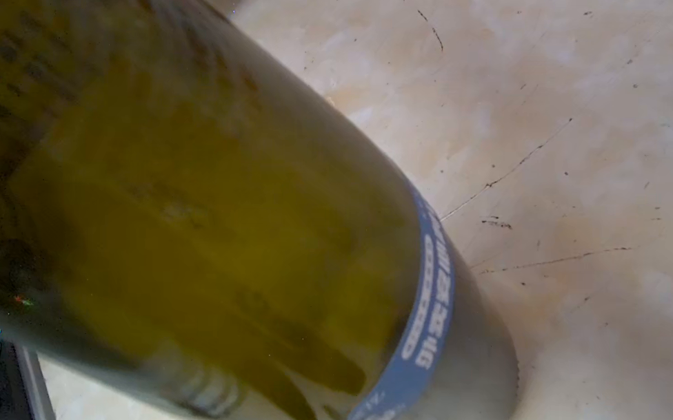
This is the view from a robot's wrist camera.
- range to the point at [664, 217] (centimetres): 21.0
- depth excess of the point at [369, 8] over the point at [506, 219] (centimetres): 12.5
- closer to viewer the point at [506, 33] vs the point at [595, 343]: point at [595, 343]
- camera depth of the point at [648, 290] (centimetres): 20.1
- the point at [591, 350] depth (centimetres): 20.2
